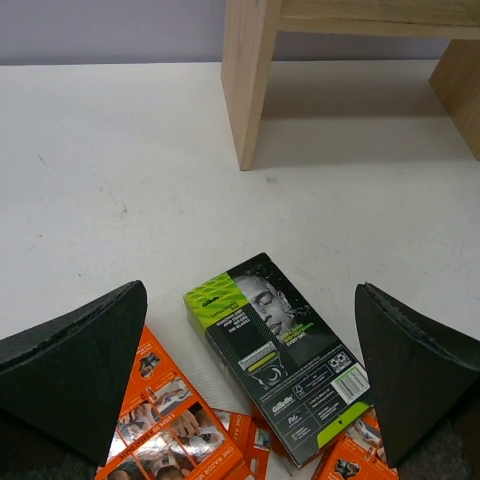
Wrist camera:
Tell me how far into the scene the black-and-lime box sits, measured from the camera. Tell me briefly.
Its depth is about 332mm.
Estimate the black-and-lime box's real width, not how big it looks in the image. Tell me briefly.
roughly 95mm
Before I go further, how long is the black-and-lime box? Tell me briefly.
176mm, roughly.
